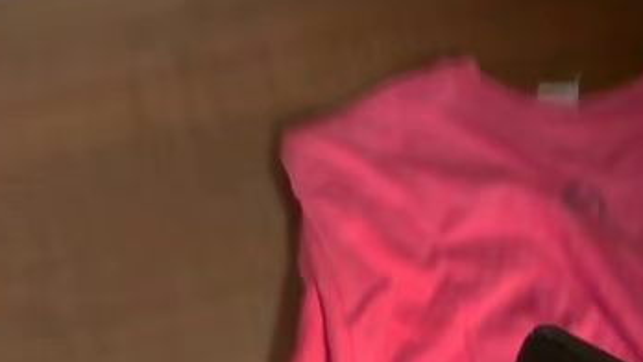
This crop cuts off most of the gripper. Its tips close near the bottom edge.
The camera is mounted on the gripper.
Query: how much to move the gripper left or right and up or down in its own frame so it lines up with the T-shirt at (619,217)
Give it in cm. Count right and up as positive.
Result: 27.5, -16.3
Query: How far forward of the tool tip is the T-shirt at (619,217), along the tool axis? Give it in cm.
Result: 29.8
